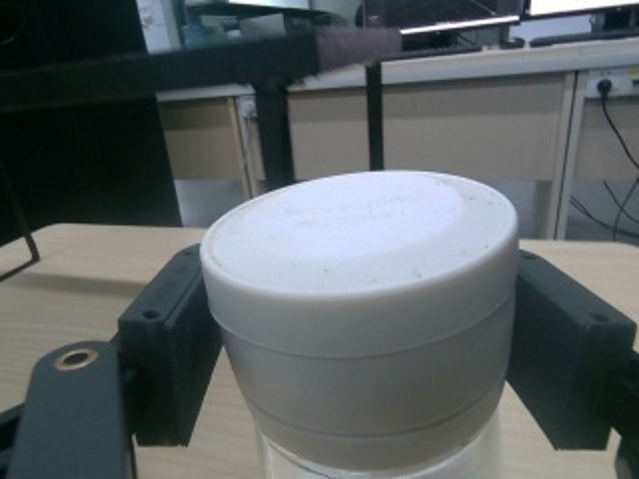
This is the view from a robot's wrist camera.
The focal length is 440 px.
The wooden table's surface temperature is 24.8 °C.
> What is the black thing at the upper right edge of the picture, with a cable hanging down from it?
It is an electrical plug pushed into a power socket.
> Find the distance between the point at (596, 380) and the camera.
Roughly 71 millimeters.
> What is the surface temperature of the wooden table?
The wooden table's surface temperature is 24.8 °C.
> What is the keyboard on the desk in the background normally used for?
Typing on a computer
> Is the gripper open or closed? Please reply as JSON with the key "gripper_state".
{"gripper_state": "open"}
